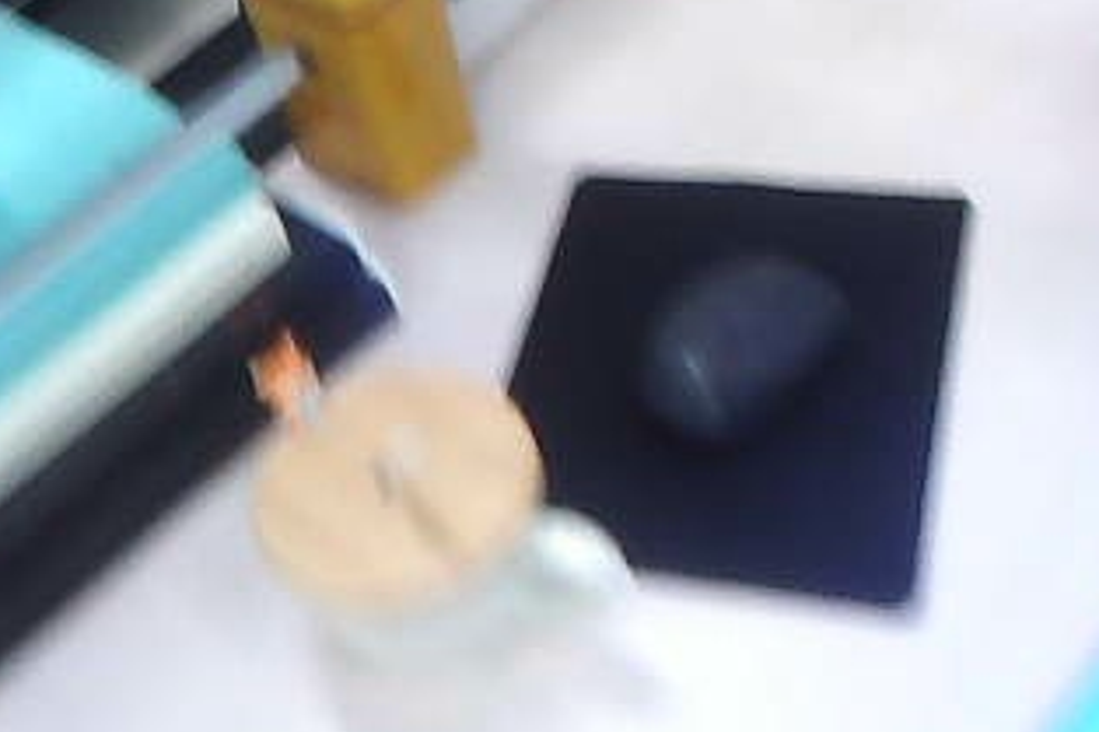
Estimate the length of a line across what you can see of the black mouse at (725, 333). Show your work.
Physical size: about 6.6 cm
Edges: (677, 285), (786, 394)
Apparent size = sqrt((786 - 677)^2 + (394 - 285)^2) = 154 px
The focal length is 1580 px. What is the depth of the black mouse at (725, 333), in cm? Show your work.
Depth = focal length * physical size / apparent size = 1580 * 6.6 / 154 = 67.7 cm
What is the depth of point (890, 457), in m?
0.620
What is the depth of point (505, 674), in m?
0.592
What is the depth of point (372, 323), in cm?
70.6
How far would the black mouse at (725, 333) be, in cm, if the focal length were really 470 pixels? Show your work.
Depth = focal length * physical size / apparent size = 470 * 6.6 / 154 = 20.1 cm
